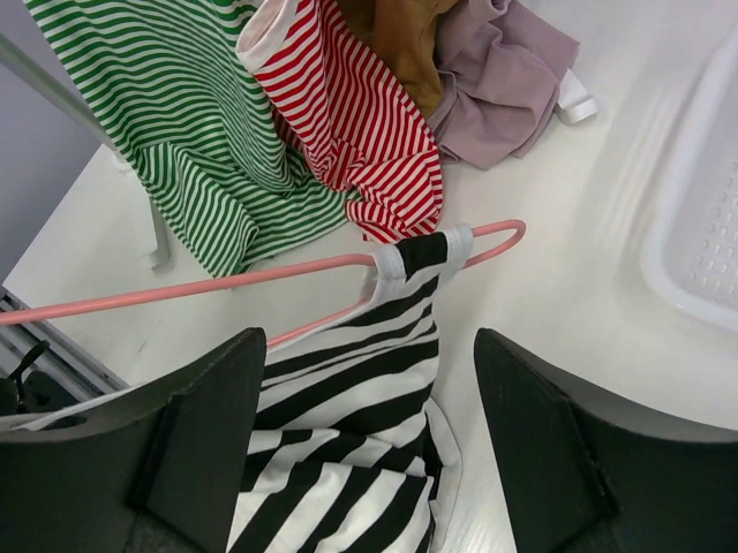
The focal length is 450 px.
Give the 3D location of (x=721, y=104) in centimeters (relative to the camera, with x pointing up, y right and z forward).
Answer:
(12.9, 25.2, 32.3)

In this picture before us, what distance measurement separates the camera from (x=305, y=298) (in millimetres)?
479

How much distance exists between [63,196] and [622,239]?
2.509 feet

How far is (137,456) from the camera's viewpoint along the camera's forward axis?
0.071 metres

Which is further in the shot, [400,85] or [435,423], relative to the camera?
[400,85]

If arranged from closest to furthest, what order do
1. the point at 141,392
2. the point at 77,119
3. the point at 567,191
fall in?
1. the point at 141,392
2. the point at 567,191
3. the point at 77,119

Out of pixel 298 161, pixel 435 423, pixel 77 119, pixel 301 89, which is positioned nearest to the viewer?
pixel 301 89

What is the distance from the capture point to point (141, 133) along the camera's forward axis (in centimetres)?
50.4

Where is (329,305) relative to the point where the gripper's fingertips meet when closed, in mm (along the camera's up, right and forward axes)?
(-6, -44, 319)

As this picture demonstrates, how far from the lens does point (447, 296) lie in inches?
17.09

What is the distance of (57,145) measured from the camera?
65.4cm

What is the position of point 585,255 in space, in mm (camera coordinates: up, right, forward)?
(24, 193, 410)

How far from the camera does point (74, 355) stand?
1.803ft

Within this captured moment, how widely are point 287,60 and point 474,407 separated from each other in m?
0.313

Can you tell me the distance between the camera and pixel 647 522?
0.061 meters

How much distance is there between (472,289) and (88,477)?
0.394 m

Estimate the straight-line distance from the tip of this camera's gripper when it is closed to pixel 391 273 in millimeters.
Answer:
51

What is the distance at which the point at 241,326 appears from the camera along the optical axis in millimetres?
490

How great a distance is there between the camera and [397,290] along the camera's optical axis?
205mm

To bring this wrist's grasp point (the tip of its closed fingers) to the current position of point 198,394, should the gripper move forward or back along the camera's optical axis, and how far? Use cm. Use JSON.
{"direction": "back", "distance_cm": 5.4}

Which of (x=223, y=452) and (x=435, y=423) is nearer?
(x=223, y=452)

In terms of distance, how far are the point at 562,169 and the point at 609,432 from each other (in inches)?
16.84

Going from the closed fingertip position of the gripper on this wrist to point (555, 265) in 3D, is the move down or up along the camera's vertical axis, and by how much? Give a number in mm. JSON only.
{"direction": "up", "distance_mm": 34}

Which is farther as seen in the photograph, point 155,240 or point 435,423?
point 155,240

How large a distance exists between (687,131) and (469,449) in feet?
0.969

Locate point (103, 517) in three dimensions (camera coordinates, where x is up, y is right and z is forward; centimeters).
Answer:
(-3.4, -3.8, 6.3)
